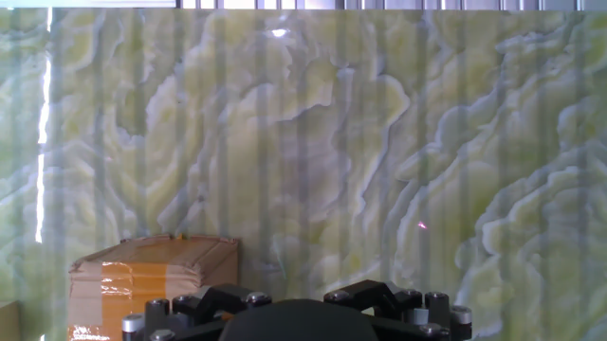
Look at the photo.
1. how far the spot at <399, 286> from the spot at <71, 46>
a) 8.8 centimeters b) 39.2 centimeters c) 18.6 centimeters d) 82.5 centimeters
b) 39.2 centimeters
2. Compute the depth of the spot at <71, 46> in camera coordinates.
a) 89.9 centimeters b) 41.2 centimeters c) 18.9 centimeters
b) 41.2 centimeters
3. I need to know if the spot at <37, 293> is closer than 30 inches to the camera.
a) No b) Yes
b) Yes
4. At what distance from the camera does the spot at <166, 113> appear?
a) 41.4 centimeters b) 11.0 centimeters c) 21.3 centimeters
a) 41.4 centimeters
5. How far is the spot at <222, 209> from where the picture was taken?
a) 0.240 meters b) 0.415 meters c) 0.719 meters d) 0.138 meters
b) 0.415 meters
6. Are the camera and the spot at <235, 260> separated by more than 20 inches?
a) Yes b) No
b) No
